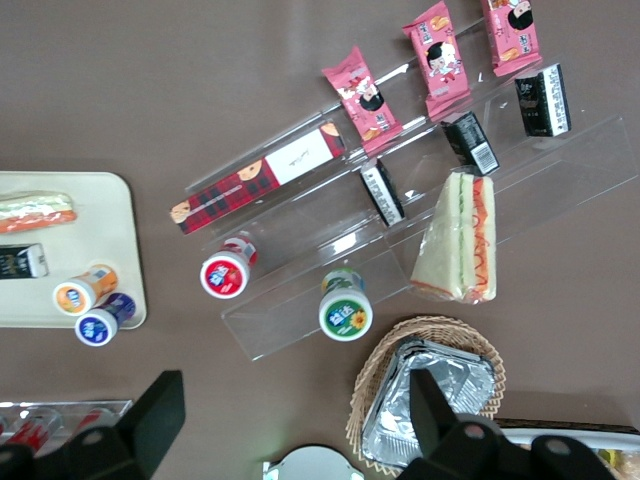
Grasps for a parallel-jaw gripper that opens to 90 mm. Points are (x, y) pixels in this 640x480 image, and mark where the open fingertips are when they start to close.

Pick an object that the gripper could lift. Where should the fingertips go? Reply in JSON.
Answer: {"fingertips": [[246, 155], [271, 198]]}

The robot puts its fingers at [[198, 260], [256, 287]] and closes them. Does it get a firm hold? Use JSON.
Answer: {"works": true}

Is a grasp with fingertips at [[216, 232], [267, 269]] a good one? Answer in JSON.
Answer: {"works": false, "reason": "slips"}

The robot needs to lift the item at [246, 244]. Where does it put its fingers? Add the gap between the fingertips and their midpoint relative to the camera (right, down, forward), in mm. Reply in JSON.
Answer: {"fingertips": [[203, 251], [255, 285]], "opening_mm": 77, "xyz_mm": [-117, 34, 479]}

